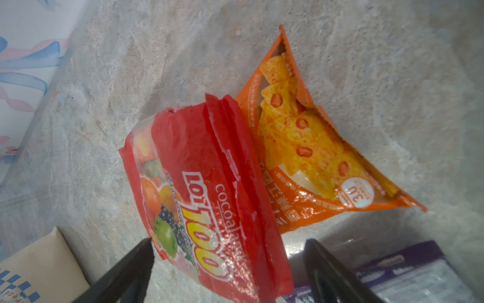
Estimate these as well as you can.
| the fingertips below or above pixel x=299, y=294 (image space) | above |
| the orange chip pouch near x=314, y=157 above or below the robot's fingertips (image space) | above |
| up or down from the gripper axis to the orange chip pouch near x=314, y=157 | up |
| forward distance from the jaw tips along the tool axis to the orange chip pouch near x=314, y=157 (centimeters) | 3 |
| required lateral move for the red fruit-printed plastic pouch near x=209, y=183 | left |
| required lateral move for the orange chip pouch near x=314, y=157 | right |
